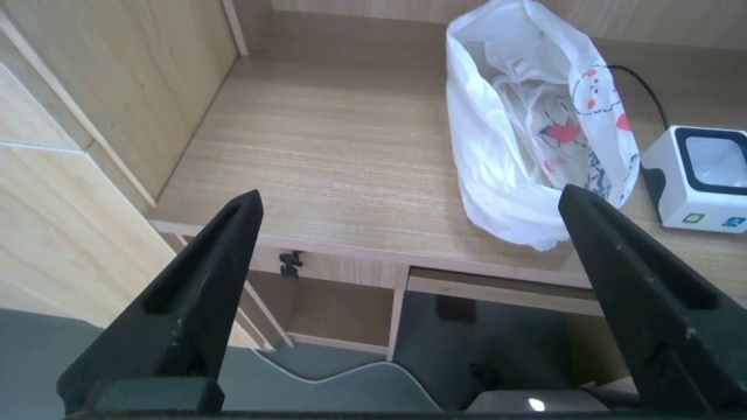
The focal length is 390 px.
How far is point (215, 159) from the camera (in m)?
0.495
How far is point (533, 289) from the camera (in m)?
0.499
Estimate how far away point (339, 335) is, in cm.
94.9
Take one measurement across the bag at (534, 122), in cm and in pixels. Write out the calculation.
True size ≈ 18.9 cm
Edge pixels: (451, 137), (624, 106)
Apparent size = sqrt((624 - 451)^2 + (137 - 106)^2) = 176 px
